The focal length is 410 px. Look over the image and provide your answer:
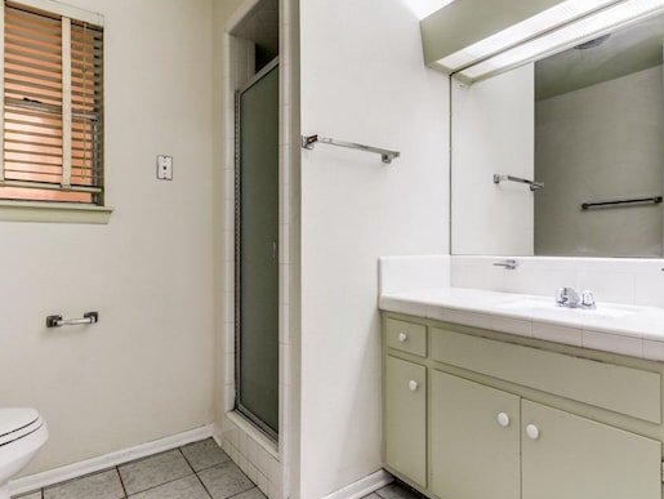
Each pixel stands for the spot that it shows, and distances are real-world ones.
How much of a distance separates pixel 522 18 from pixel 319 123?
92cm

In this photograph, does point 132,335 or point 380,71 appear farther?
point 132,335

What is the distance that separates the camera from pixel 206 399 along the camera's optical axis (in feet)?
7.65

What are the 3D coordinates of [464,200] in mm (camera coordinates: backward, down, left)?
(-2085, -254, -691)

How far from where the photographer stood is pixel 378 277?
1781mm

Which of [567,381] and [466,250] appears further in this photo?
[466,250]

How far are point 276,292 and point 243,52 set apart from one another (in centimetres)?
130

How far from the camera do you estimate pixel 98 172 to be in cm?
203

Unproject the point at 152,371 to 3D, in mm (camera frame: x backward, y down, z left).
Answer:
(-2172, 624, 908)

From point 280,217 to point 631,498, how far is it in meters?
1.39

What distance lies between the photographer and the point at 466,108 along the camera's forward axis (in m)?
2.09

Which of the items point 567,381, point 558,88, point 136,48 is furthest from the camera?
point 136,48

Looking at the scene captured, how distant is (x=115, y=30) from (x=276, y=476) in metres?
2.17

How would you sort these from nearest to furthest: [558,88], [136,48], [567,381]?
[567,381], [558,88], [136,48]

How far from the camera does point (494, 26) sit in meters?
1.68

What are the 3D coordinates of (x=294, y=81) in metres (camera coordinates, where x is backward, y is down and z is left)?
(-1.61, -0.65, 0.14)

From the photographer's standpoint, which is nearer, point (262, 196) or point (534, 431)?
point (534, 431)

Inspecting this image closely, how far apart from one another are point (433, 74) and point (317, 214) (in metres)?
1.02

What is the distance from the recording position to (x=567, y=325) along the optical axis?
1.09 metres

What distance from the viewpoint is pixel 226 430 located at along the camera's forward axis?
216 centimetres

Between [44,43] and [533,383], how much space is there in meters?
2.40

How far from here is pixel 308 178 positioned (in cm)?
158

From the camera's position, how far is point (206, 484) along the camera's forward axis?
1863 mm
